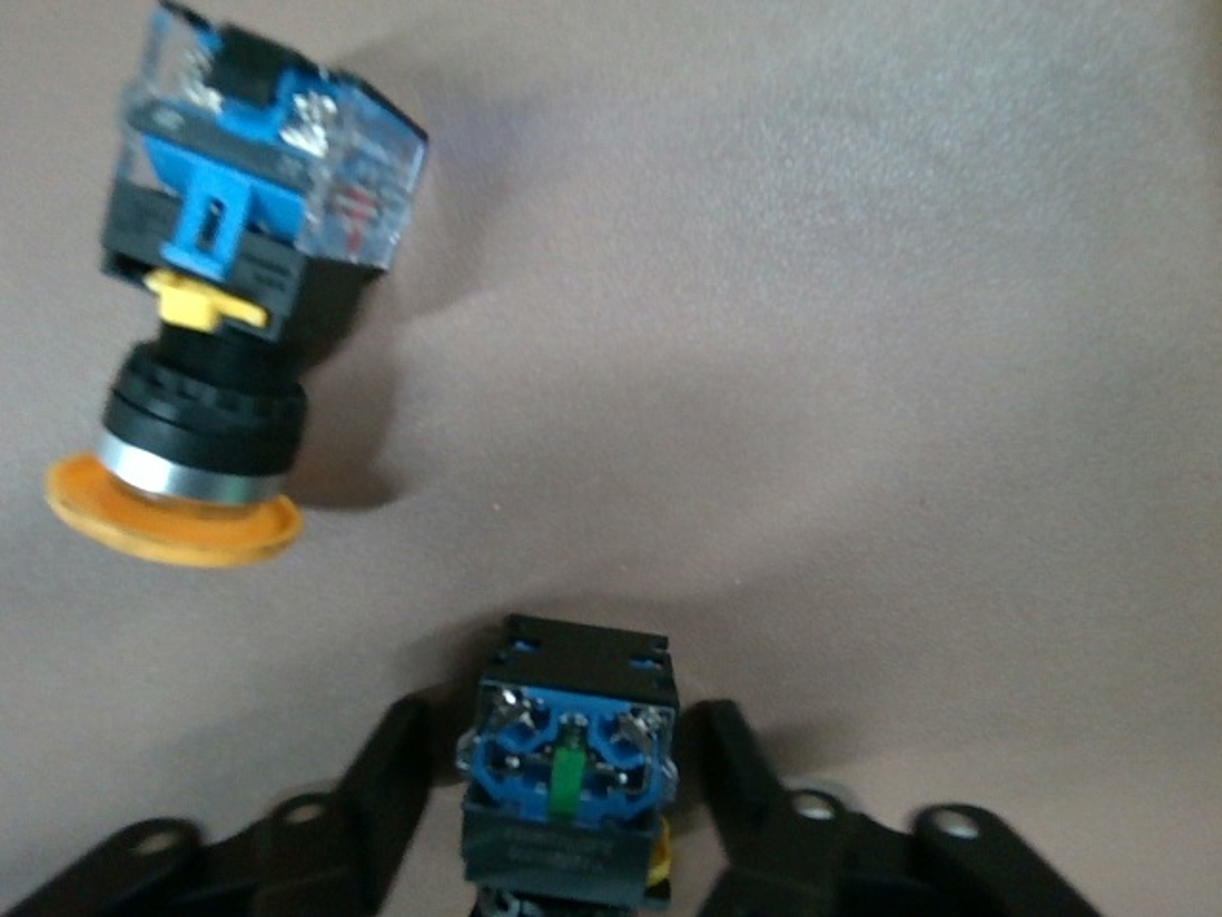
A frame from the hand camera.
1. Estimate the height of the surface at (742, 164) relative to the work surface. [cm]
0.0 cm
